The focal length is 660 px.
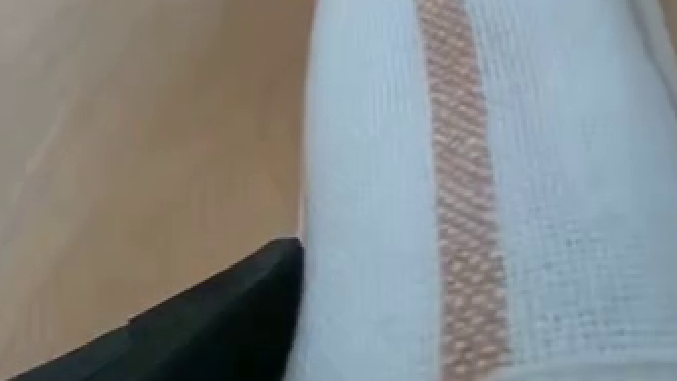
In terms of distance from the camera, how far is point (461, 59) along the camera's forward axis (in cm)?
8.6

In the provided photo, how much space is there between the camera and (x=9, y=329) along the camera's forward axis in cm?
14.8

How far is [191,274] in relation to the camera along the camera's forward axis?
14.9cm

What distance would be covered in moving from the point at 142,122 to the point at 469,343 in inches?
5.12

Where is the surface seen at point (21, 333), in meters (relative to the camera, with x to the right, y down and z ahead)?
(-0.063, 0.029, 0.147)

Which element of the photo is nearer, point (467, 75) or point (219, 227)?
point (467, 75)

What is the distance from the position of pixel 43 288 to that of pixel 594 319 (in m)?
0.124

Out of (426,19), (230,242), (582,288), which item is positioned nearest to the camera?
(582,288)

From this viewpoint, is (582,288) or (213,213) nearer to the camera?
(582,288)

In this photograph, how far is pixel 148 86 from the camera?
184mm

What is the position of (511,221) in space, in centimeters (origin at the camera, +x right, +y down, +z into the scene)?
(2.0, 0.4, 7.3)

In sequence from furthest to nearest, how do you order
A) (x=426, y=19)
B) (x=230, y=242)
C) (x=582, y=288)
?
(x=230, y=242) > (x=426, y=19) > (x=582, y=288)

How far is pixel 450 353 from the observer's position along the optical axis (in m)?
0.067

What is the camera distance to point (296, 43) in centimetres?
18.7

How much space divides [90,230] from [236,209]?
33 mm

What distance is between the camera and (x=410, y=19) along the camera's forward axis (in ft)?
0.305

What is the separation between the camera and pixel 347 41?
9.9cm

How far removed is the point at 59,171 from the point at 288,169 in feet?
0.182

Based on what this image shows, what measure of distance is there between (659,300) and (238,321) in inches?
2.01

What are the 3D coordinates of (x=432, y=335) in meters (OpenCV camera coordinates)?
(0.010, 0.015, 0.069)

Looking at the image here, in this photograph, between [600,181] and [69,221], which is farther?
[69,221]

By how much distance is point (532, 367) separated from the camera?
6.3 cm

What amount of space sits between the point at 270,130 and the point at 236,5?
0.051 meters
